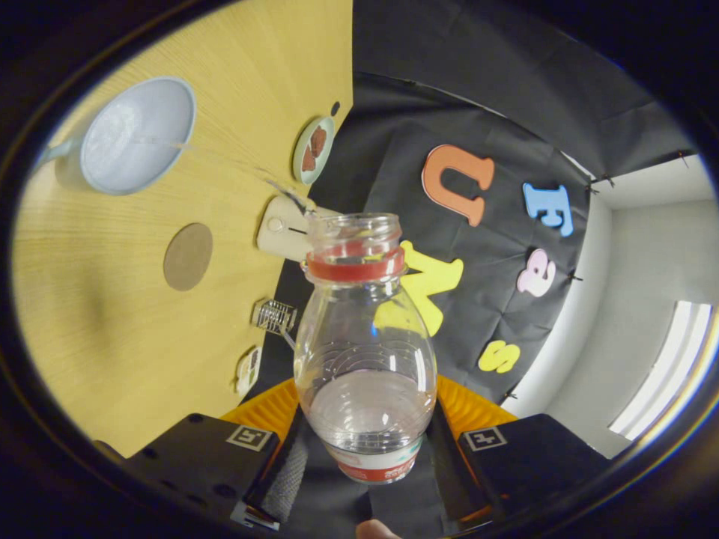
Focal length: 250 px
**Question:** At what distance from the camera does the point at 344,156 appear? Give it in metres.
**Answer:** Around 0.770 m.

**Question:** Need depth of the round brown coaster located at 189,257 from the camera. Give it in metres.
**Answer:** Around 0.276 m.

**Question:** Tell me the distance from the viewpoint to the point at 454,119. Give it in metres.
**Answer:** Around 0.777 m.

